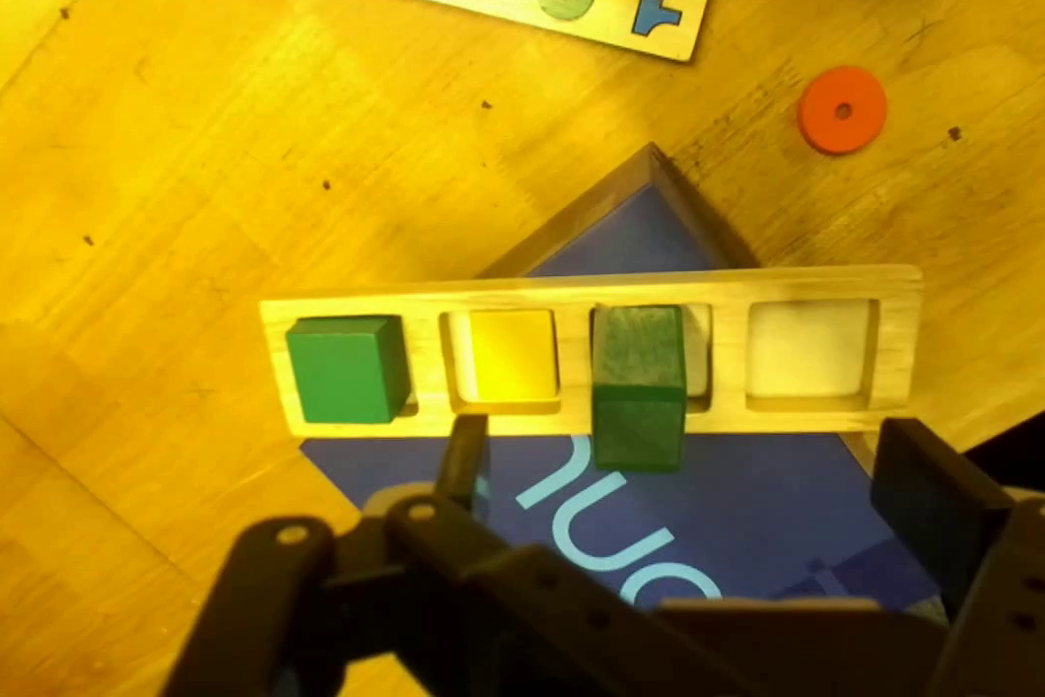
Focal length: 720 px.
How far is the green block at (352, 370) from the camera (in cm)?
22.9
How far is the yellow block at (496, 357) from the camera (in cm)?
24.0
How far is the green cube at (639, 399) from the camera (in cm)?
21.1
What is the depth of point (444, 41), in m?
0.33
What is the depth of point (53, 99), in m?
0.37
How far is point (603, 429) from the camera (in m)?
0.20
